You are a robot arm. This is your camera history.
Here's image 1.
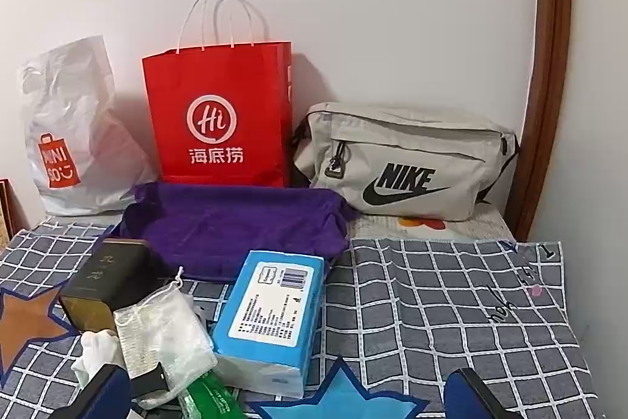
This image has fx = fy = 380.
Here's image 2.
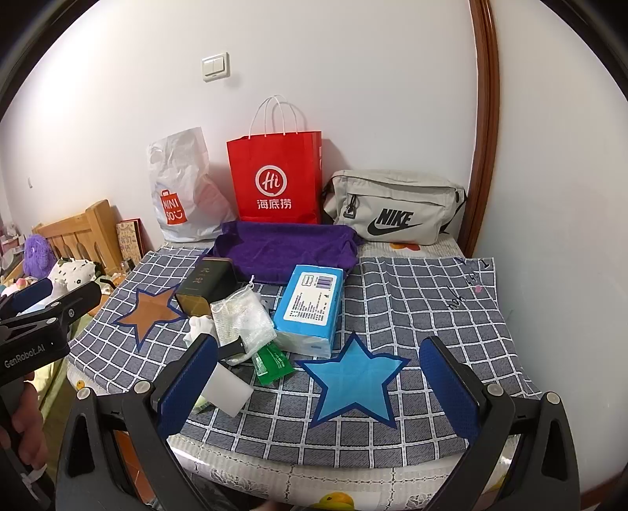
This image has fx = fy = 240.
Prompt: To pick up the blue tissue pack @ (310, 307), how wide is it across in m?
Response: around 0.092 m

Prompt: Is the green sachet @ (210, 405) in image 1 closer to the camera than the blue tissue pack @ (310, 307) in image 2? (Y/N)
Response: Y

